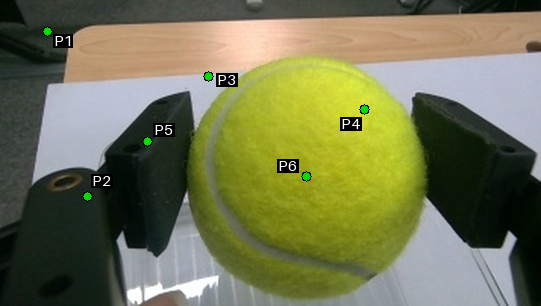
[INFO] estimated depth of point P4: 6.6 cm
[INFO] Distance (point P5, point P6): 4.1 cm
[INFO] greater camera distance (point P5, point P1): point P1
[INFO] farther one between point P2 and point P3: point P3
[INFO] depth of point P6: 6.1 cm
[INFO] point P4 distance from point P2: 6.0 cm
